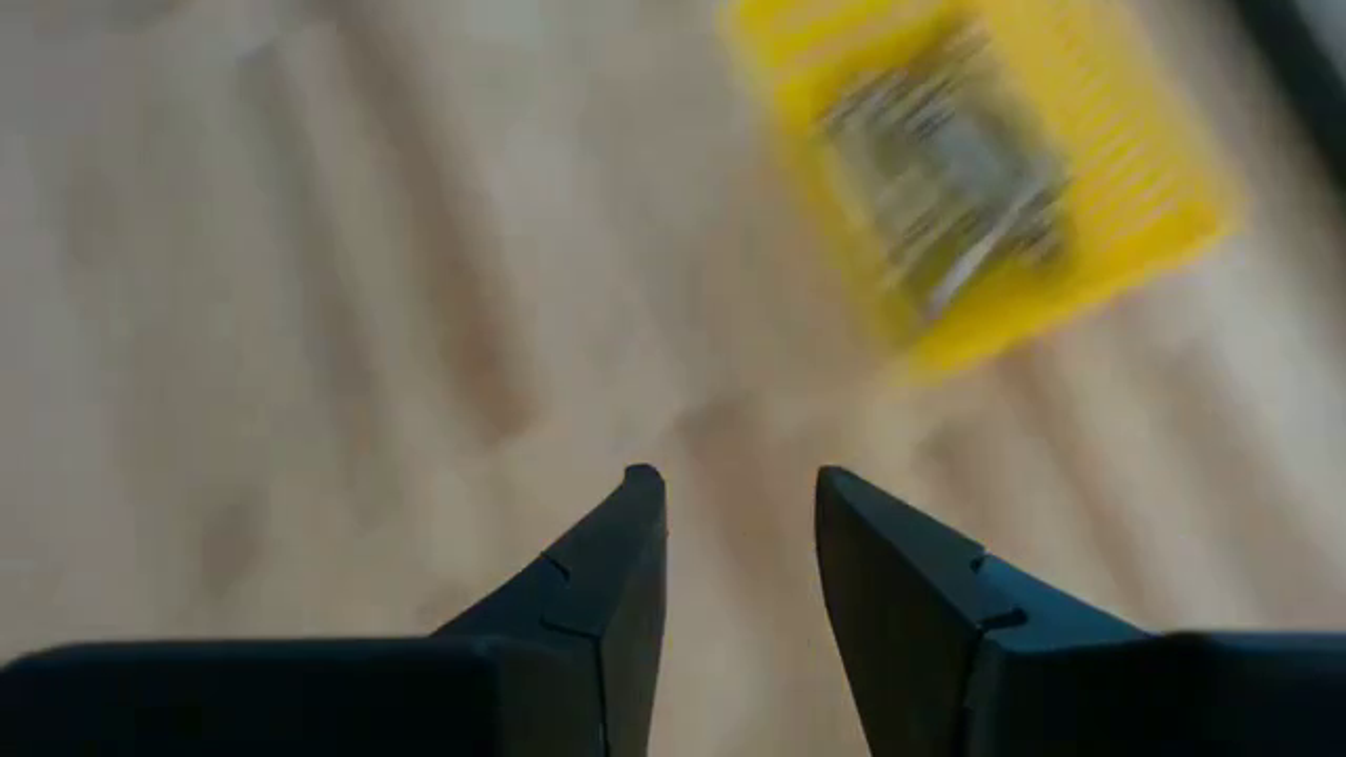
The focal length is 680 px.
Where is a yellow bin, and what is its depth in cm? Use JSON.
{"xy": [1147, 192], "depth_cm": 22.3}
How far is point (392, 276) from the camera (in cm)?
29.9
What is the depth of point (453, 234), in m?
0.30
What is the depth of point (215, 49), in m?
0.32
